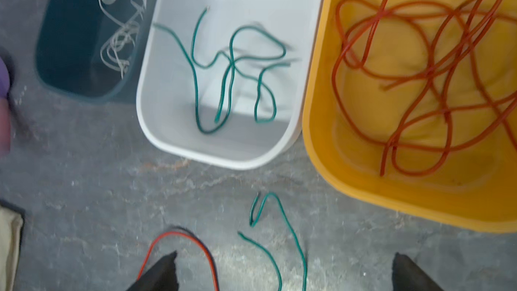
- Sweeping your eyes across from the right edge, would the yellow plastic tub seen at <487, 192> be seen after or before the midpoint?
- before
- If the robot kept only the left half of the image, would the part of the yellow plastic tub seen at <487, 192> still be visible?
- no
